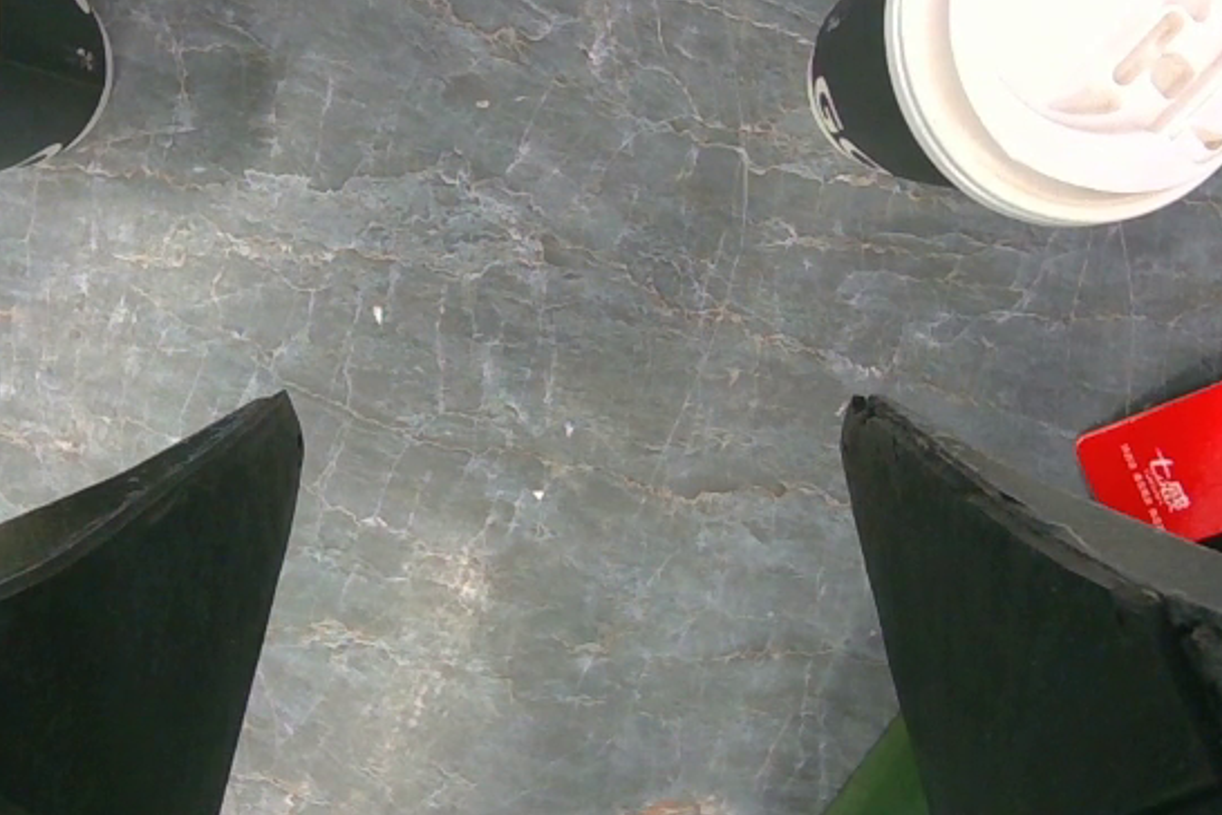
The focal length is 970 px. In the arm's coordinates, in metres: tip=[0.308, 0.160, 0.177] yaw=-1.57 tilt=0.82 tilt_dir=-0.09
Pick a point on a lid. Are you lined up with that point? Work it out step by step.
Lid: at (1120, 79)
Spot straight below the gripper: (526, 320)
Gap right in the picture: about 0.122 m
Gap up in the picture: about 0.060 m
Picture right, in the arm's axes = (cos(yaw), sin(yaw)) = (cos(-1.57), sin(-1.57)) = (0.001, -1.000)
Picture up, in the arm's axes = (-sin(yaw), cos(yaw)) = (1.000, 0.001)
Move = gap right * picture right + gap up * picture up = 0.122 * (0.001, -1.000) + 0.060 * (1.000, 0.001) = (0.060, -0.122) m
Goal = tip + move = (0.308, 0.160) + (0.060, -0.122) = (0.368, 0.038) m
Length of the move = sqrt(0.060^2 + (-0.122)^2) = 0.136 m
Lined up (within 0.02 m)? 0.136 >= 0.02, so no
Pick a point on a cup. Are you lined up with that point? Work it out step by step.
Cup: at (1055, 59)
Spot straight below the gripper: (526, 320)
Gap right in the picture: about 0.107 m
Gap up in the picture: about 0.064 m
Picture right, in the arm's axes = (cos(yaw), sin(yaw)) = (cos(-1.57), sin(-1.57)) = (0.001, -1.000)
Picture up, in the arm's axes = (-sin(yaw), cos(yaw)) = (1.000, 0.001)
Move = gap right * picture right + gap up * picture up = 0.107 * (0.001, -1.000) + 0.064 * (1.000, 0.001) = (0.064, -0.107) m
Goal = tip + move = (0.308, 0.160) + (0.064, -0.107) = (0.372, 0.053) m
Length of the move = sqrt(0.064^2 + (-0.107)^2) = 0.125 m
Lined up (within 0.02 m)? 0.125 >= 0.02, so no
